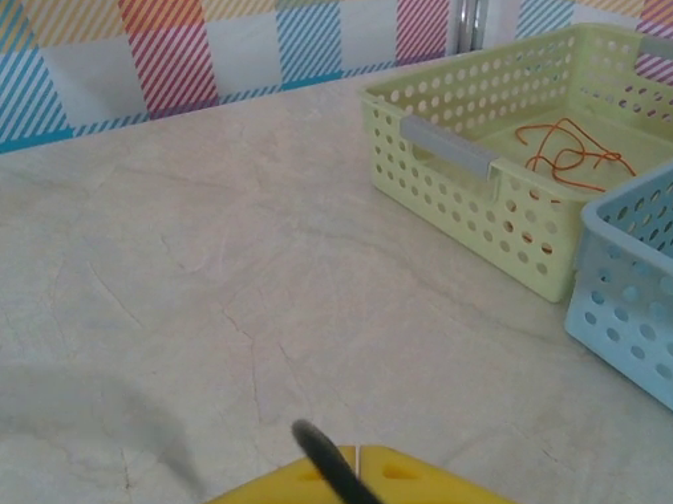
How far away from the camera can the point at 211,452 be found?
0.250 meters

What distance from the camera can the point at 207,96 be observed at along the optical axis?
25.84 inches

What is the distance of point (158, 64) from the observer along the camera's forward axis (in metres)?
0.611

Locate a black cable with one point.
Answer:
(343, 470)

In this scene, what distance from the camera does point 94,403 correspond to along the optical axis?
27.6 cm

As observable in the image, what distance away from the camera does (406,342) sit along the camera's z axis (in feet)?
0.988

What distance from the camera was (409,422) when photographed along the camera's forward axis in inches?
10.17

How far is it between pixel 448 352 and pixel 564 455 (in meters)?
0.081

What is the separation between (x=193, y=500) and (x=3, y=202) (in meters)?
0.346

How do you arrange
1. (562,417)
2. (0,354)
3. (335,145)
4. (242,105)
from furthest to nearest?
1. (242,105)
2. (335,145)
3. (0,354)
4. (562,417)

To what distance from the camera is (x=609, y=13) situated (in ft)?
1.892

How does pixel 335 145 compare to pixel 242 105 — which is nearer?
pixel 335 145

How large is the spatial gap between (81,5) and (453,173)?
1.446 feet

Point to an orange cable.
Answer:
(568,151)

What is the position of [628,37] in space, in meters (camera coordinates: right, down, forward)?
(0.271, -0.199, 0.483)

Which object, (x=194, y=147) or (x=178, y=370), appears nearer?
(x=178, y=370)

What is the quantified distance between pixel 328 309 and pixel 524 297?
0.409 feet

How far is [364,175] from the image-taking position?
461mm

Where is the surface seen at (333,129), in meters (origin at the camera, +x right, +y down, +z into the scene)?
(-0.002, -0.125, 0.540)
